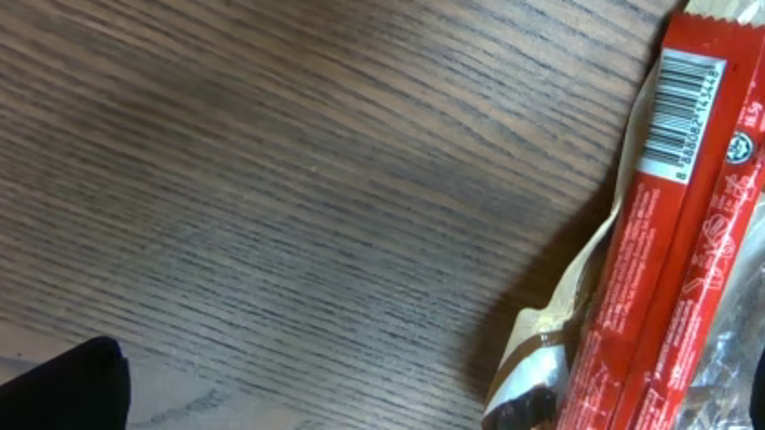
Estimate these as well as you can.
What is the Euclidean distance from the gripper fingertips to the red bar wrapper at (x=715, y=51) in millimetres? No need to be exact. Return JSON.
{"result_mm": 108}
